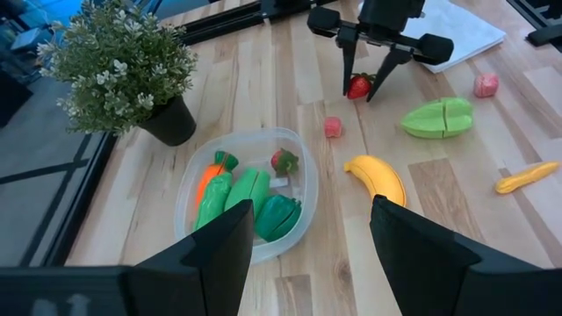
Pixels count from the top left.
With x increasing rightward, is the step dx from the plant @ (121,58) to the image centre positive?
yes
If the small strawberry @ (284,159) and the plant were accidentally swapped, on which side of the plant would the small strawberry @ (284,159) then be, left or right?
left
